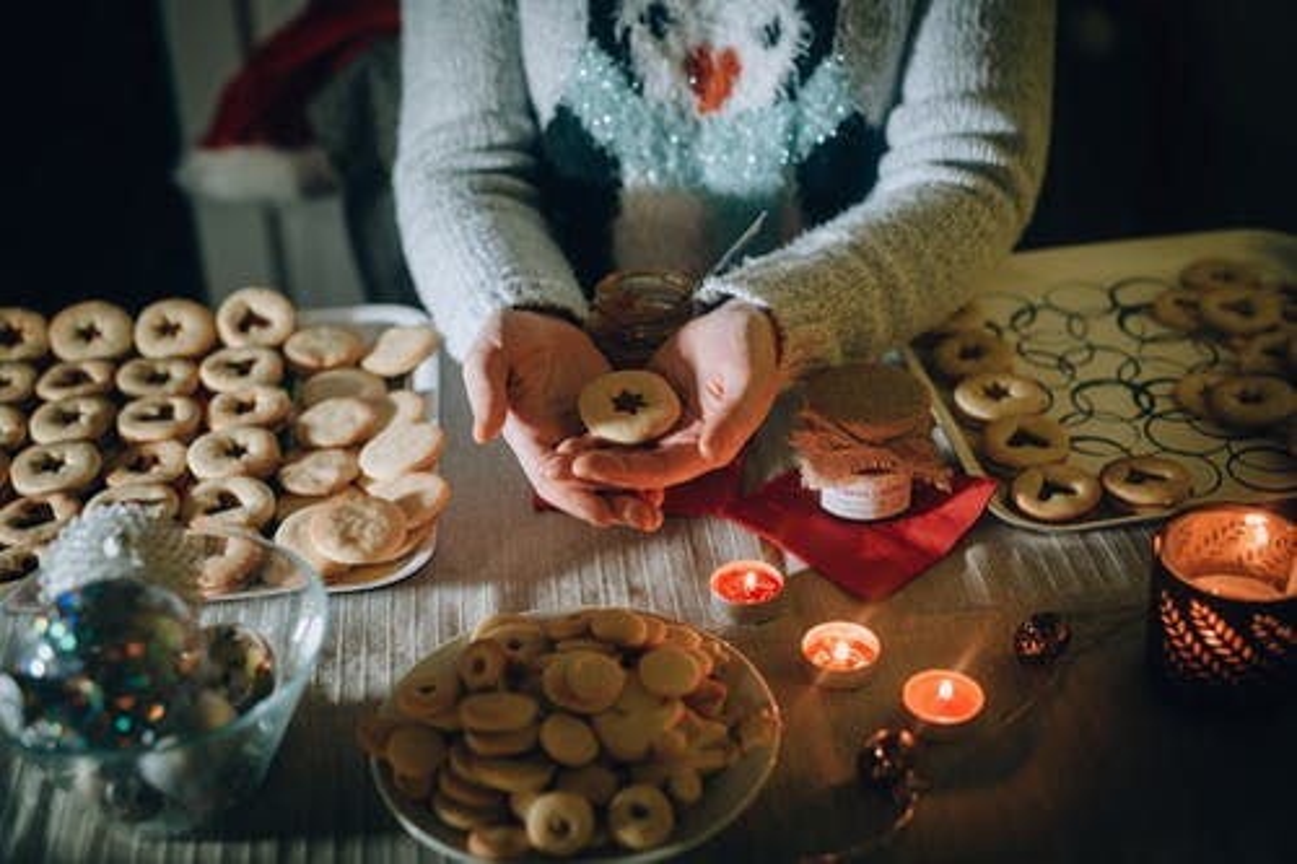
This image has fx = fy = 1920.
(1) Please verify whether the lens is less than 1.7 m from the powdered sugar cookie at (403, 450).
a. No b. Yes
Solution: b.
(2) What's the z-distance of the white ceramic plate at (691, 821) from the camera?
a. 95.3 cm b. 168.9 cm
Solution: a.
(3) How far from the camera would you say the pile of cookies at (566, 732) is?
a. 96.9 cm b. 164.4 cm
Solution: a.
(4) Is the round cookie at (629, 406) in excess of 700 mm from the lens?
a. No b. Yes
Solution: b.
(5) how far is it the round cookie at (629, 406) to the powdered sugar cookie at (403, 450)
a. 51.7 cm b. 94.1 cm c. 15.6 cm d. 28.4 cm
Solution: c.
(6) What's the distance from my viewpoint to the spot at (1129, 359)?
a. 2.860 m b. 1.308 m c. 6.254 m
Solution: b.
